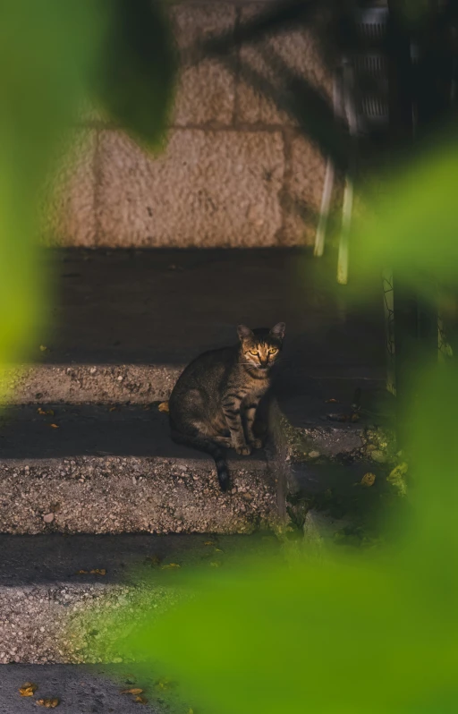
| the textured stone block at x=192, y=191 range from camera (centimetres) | 491.0 |
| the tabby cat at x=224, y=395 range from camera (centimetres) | 384.8 |
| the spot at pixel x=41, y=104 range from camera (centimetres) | 159.7 |
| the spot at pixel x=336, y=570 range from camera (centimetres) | 157.3 |
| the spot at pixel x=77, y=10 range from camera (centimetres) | 159.3 |
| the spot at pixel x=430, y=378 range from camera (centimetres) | 158.9 |
